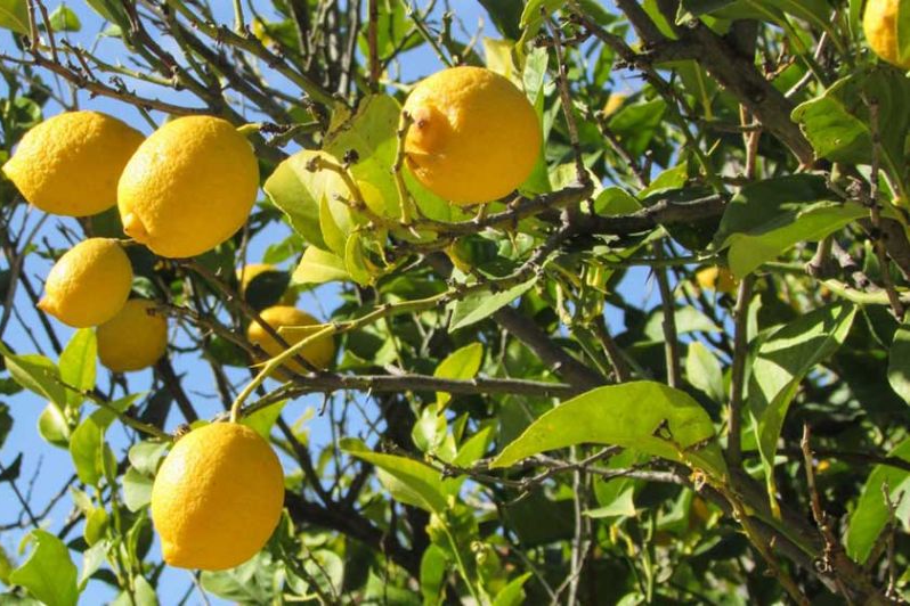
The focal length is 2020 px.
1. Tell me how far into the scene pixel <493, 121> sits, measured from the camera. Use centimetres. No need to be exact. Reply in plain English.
The camera is separated from pixel <493, 121> by 93cm.
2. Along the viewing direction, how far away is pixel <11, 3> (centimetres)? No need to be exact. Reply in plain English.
Looking through the camera, pixel <11, 3> is about 115cm away.
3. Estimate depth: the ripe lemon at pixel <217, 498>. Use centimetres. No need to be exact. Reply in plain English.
The z-distance from the camera to the ripe lemon at pixel <217, 498> is 97cm.
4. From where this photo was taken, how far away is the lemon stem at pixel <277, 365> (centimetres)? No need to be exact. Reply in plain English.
The range from the camera to the lemon stem at pixel <277, 365> is 106cm.
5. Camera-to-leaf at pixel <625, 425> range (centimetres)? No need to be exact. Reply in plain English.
Seen from the camera, the leaf at pixel <625, 425> lies at a depth of 99cm.
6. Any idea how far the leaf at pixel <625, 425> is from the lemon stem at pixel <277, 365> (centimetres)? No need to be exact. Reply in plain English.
The 3D distance between the leaf at pixel <625, 425> and the lemon stem at pixel <277, 365> comes to 19cm.
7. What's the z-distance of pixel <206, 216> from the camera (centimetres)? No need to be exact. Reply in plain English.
The range from the camera to pixel <206, 216> is 98cm.
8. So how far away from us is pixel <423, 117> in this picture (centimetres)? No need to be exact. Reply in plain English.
In camera coordinates, pixel <423, 117> has a depth of 94cm.
